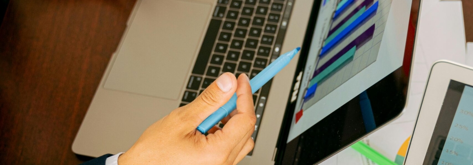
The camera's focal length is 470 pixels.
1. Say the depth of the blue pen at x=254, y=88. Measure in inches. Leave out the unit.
18.3
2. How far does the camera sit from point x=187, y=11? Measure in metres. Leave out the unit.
0.733
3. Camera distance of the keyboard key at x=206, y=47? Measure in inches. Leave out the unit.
27.2
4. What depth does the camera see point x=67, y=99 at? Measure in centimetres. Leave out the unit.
66.6
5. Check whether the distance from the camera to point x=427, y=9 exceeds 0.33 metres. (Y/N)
Y
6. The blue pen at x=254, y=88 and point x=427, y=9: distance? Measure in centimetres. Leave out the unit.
35.3
